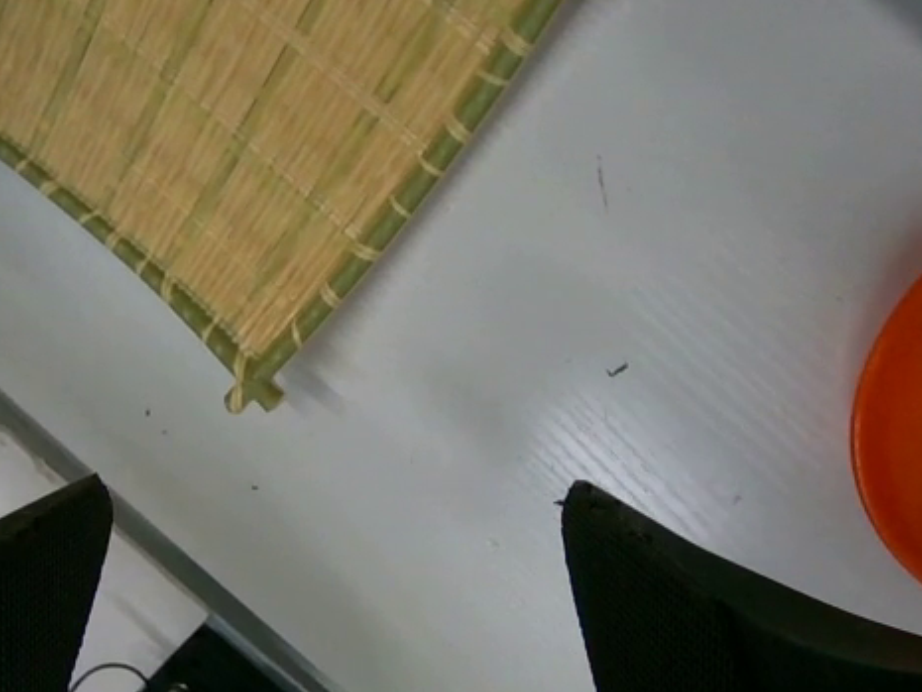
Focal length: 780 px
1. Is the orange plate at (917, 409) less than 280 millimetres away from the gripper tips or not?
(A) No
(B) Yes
(B)
